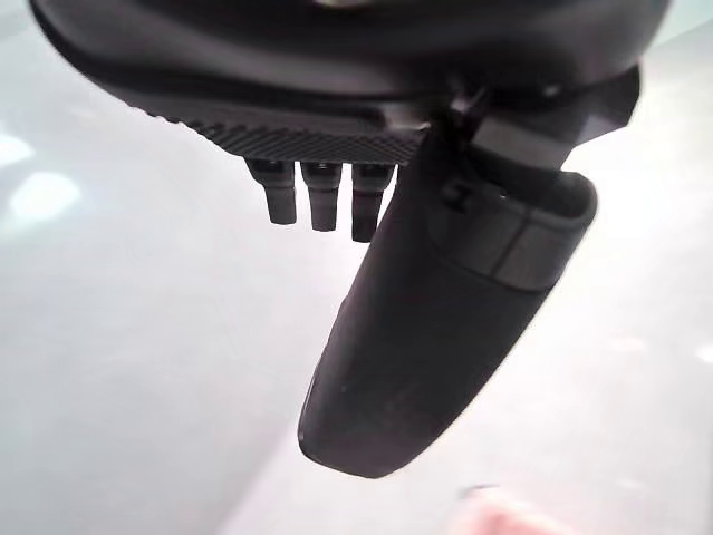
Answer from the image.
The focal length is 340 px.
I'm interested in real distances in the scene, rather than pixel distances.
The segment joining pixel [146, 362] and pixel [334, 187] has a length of 0.57 m.
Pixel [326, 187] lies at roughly 0.16 m from the camera.
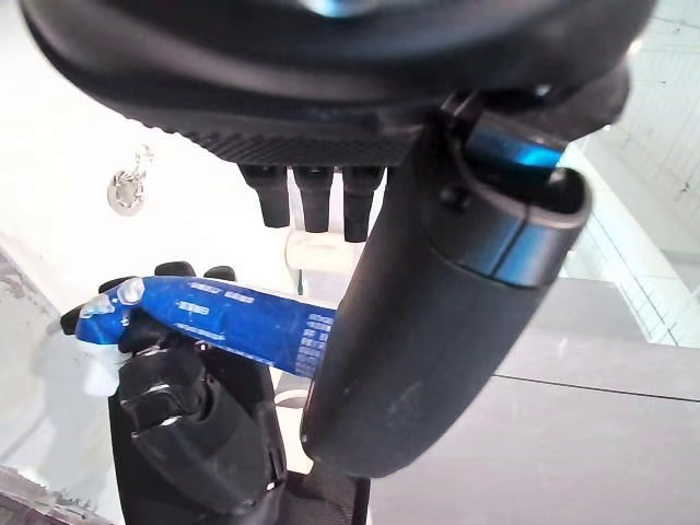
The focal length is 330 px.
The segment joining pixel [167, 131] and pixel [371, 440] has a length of 0.08 m.
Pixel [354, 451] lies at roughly 0.09 m from the camera.
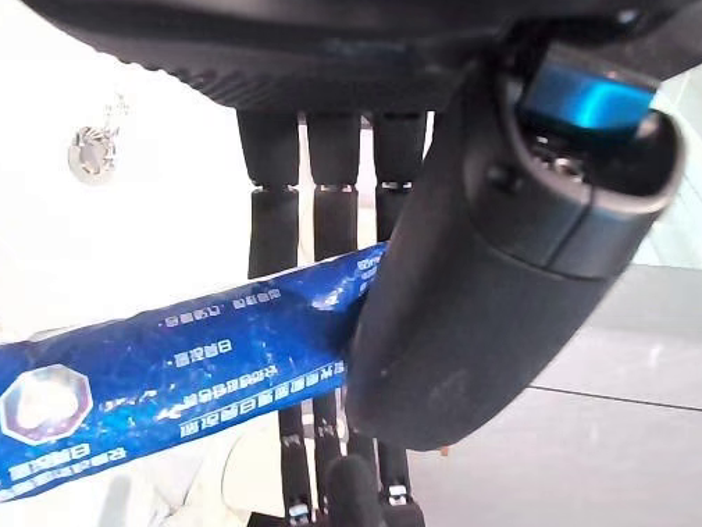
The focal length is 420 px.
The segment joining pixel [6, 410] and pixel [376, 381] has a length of 0.07 m.
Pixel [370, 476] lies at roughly 0.11 m from the camera.
